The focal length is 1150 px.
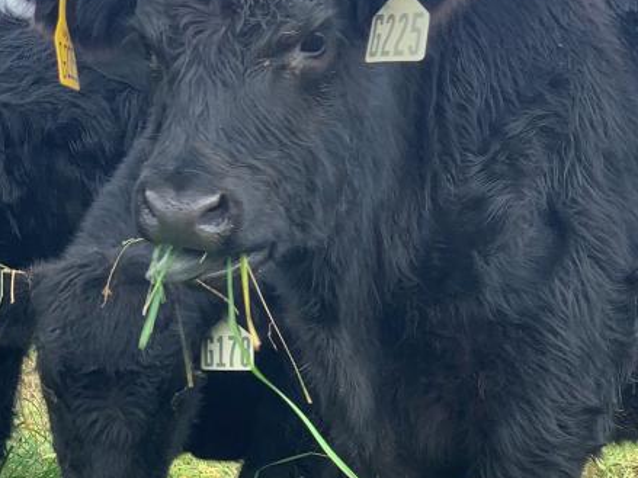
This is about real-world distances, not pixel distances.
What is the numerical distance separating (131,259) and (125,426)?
1.84 ft

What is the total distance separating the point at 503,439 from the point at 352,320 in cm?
57

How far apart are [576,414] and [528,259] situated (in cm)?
45

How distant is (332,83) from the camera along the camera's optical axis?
3249 millimetres

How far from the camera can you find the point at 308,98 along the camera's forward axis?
3192 mm

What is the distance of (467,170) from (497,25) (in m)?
0.53

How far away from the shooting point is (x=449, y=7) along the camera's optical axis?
11.2 feet

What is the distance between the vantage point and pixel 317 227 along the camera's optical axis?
322 centimetres

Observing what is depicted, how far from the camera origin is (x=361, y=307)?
3424 millimetres

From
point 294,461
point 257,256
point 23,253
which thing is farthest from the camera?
point 23,253

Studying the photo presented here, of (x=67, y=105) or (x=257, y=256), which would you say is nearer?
(x=257, y=256)

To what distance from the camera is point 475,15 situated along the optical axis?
3.67 meters

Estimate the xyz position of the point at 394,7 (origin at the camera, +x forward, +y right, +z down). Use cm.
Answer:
(331, 21, -65)

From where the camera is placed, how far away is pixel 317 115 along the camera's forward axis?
320cm

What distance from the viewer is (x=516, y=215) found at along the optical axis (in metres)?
3.29

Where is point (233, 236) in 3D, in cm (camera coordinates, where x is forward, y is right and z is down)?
(283, -21, -1)

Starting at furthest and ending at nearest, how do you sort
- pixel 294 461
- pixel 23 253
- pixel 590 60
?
pixel 23 253 → pixel 294 461 → pixel 590 60

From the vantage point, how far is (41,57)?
570cm

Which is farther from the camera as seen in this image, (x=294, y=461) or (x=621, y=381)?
(x=294, y=461)

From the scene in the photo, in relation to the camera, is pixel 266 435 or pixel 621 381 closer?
pixel 621 381

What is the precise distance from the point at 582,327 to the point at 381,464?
0.74 metres

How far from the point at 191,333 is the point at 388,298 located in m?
0.79

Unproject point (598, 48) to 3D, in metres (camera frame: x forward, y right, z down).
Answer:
(3.69, 0.86, -0.59)
